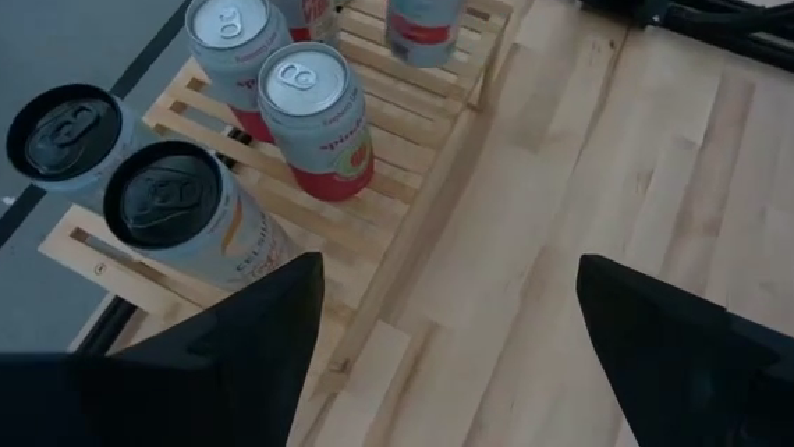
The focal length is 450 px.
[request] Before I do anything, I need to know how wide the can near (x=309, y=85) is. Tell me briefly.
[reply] The can near (x=309, y=85) measures 2.3 inches across.
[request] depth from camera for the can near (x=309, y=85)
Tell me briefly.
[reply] The can near (x=309, y=85) has a depth from the camera of 10.5 inches.
